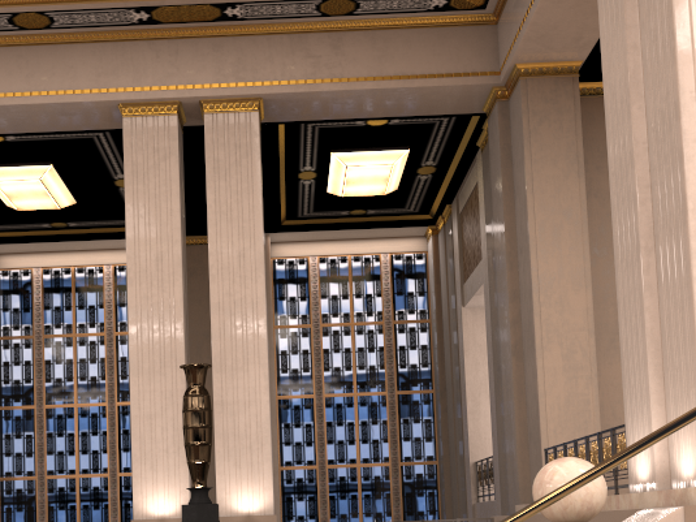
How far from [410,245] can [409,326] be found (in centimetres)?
154

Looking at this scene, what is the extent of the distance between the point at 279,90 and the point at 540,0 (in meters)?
3.57

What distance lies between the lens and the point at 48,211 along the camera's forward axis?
19.8 metres

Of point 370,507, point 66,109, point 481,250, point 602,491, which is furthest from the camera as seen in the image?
point 370,507

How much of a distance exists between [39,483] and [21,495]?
0.41 m

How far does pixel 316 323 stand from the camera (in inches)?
857

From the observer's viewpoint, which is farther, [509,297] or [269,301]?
[269,301]

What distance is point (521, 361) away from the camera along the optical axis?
1432 centimetres

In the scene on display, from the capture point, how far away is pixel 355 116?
621 inches

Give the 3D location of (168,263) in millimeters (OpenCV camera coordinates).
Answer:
(-2251, 32, 14395)

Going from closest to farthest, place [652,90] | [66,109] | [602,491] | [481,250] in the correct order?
[602,491] → [652,90] → [66,109] → [481,250]

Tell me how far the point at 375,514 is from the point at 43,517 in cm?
621

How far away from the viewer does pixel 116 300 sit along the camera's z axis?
21.7 m

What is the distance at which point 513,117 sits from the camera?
584 inches

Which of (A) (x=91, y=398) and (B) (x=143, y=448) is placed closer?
(B) (x=143, y=448)

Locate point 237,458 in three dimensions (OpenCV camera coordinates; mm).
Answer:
(-1353, 2418, 13874)

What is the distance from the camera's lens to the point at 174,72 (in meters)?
14.8

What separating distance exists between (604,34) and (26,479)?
1469 cm

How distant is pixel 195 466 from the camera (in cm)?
1248

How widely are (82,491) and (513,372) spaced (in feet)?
32.8

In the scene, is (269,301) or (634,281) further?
(269,301)

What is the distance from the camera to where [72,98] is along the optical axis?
1465cm

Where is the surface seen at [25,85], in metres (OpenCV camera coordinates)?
(-4.07, -2.20, 14.65)
